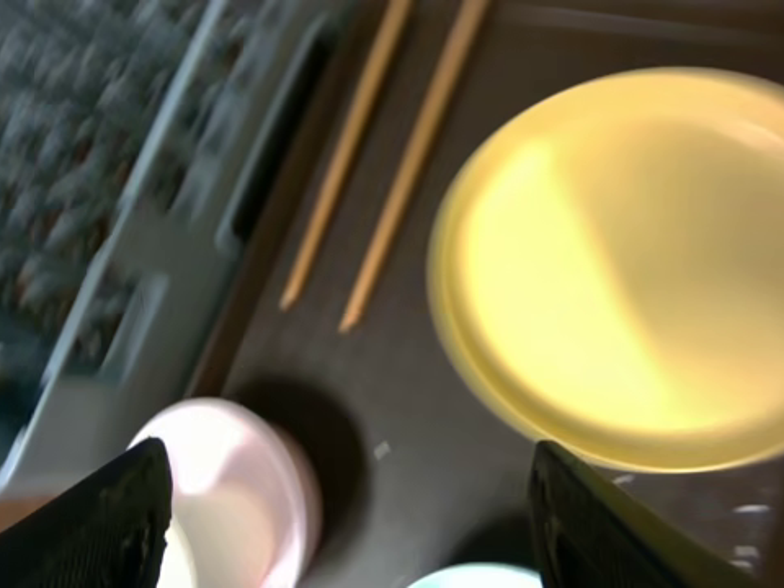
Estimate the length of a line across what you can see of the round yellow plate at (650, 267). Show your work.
Actual size: about 18.3 cm
Edges: (650, 71), (650, 469)
Size in the image = 469 - 71 = 398 px
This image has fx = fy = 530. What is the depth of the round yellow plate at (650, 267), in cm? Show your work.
Depth = focal length * actual size / size in the image = 530 * 18.3 / 398 = 24.4 cm
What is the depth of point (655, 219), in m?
0.249
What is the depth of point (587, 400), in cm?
24.6
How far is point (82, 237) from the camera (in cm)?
38.3
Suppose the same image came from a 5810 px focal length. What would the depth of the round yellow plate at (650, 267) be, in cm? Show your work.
Depth = focal length * actual size / size in the image = 5810 * 18.3 / 398 = 267.1 cm
